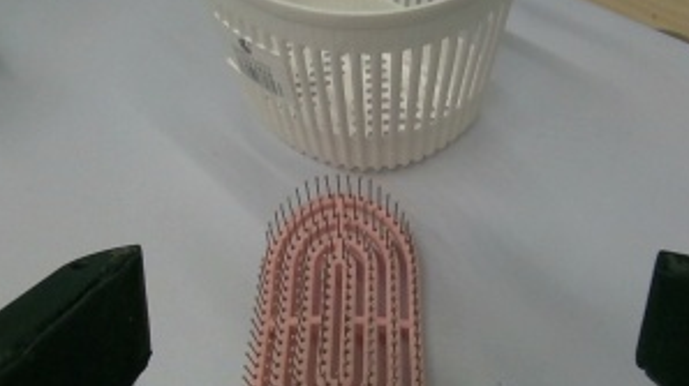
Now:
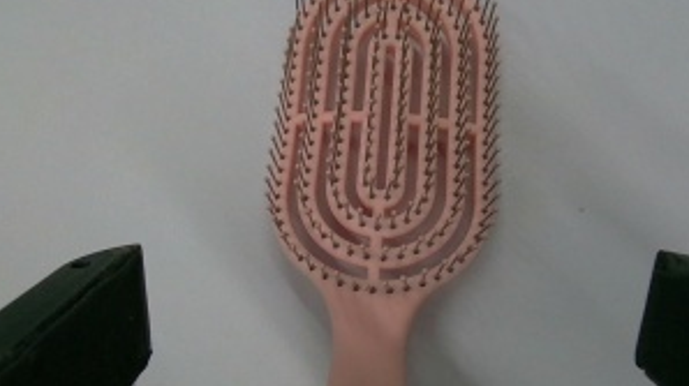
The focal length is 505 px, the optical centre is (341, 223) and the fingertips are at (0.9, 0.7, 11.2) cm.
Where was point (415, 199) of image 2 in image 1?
[361, 385]
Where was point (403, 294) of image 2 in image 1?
out of view
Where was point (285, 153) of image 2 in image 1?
[260, 352]
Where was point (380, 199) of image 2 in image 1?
out of view
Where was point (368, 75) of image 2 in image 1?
[322, 287]
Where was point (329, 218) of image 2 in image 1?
out of view
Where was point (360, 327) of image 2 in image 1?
out of view
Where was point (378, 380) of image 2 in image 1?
out of view
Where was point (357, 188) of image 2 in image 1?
[316, 379]
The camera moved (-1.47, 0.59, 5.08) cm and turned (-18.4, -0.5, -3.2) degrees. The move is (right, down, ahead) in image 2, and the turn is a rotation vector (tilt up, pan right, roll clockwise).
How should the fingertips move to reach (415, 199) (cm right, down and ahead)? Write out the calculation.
Same point in image 1: (361, 385)
Lens distortion: small
Without the rotation = (361, 385) rotated by (18.4, 0.5, 3.2) degrees = (360, 219)
Parallax in x = 360 − 415 = -55 px
Pixels from centre = 360 − 341 = 19 px
Depth = (focal length × move right − pixels from centre × move ahead) ÷ parallax = (505 × (-1.47) − 19 × 5.08) ÷ (-55) = (-742.35 − 96.52) ÷ (-55) = -838.87 ÷ (-55) = 15.3 cm
Right of the camera = (x − centre x) × depth ÷ focal length = (415 − 341) × 15.3 ÷ 505 = 2.2 cm
Down from the camera = (y − centre y) × depth ÷ focal length = (199 − 223) × 15.3 ÷ 505 = -0.7 cm
From the fingertips = (right, down, depth) − fingertips = (2.2, -0.7, 15.3) − (0.9, 0.7, 11.2) = (1.3, -1.4, 4.1) cm
If I closed now, would that point be between the fingertips? no
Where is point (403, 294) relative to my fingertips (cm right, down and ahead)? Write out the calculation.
Same point in image 1: out of view, so can't triangulate
Depth by eye ≈ 14.2 cm
Right of the camera = (x − centre x) × depth ÷ focal length = (403 − 341) × 14.2 ÷ 505 = 1.7 cm
Down from the camera = (y − centre y) × depth ÷ focal length = (294 − 223) × 14.2 ÷ 505 = 2.0 cm
From the fingertips = (right, down, depth) − fingertips = (1.7, 2.0, 14.2) − (0.9, 0.7, 11.2) = (0.8, 1.3, 3.0) cm
If I closed now, would that point be between the fingertips? no
